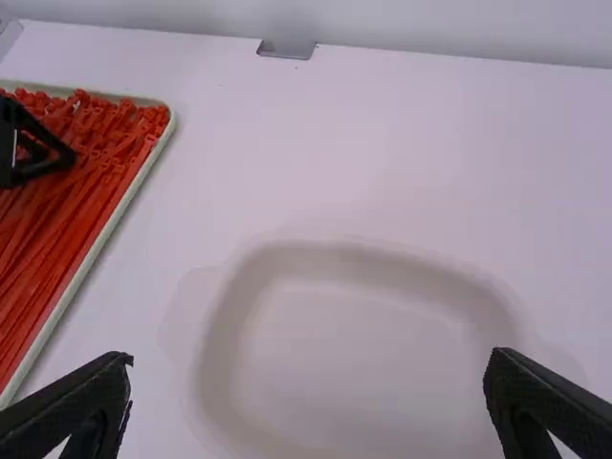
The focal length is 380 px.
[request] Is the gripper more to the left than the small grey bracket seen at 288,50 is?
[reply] No.
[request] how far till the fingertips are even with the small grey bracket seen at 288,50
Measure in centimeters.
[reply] Approximately 41.1 cm.
